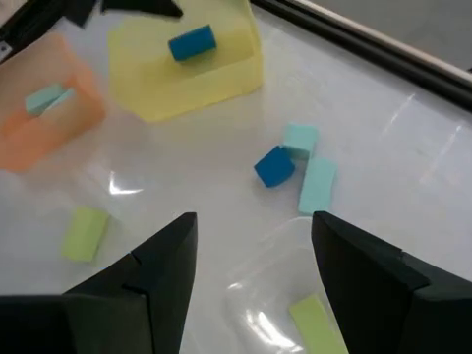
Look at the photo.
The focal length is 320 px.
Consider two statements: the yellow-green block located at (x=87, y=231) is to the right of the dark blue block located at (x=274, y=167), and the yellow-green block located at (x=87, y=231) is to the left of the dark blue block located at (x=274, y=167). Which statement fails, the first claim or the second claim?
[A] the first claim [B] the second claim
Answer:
A
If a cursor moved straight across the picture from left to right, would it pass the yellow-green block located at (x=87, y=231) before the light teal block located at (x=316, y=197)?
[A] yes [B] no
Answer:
A
